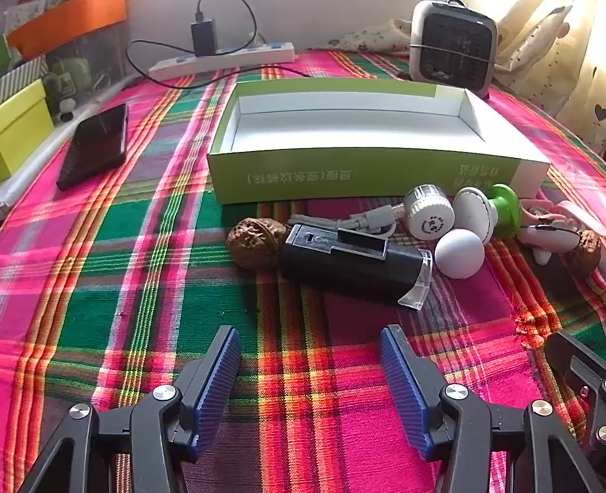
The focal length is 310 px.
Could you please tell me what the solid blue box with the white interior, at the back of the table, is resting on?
The box is green, not blue; it's on a plaid cloth.
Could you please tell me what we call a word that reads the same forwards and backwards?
A palindrome
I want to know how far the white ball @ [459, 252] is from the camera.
13.3 cm
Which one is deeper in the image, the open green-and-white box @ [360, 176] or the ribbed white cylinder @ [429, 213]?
the open green-and-white box
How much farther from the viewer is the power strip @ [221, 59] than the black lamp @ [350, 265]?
30.2 cm
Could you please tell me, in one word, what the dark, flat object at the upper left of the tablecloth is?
Phone
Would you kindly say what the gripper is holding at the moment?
Nothing; its jaws are empty.
